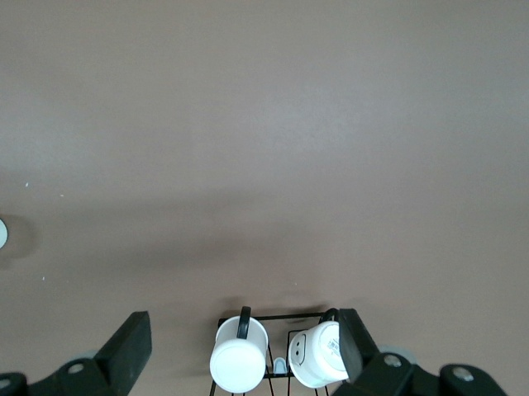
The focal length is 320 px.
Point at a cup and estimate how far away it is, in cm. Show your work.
Location: (237, 363)
Edge pixels: (214, 347), (265, 352)
Size in the image = sqrt((265 - 214)^2 + (352 - 347)^2) = 51 px
Physical size: about 8.1 cm
Depth = focal length * physical size / size in the image = 320 * 8.1 / 51 = 50.8 cm
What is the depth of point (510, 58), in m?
0.571
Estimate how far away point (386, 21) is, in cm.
56.2
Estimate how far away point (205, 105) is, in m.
0.581
